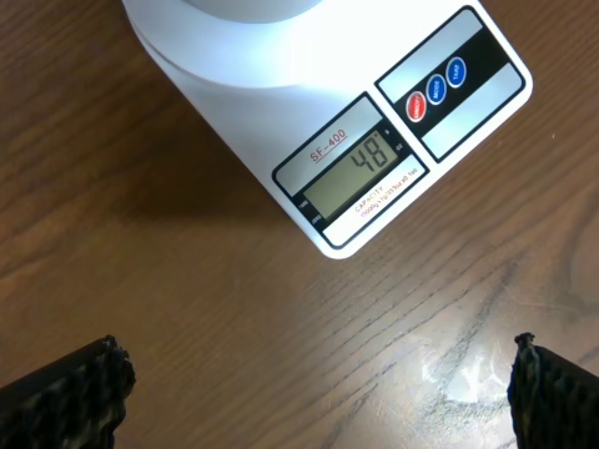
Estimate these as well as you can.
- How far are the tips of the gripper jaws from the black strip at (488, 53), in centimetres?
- About 19.9 cm
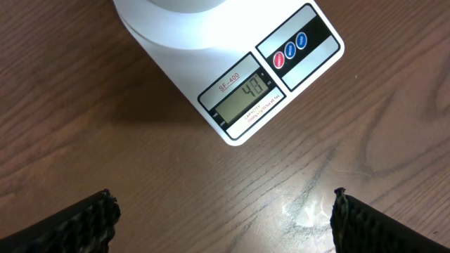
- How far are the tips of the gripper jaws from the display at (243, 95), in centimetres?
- About 13.8 cm
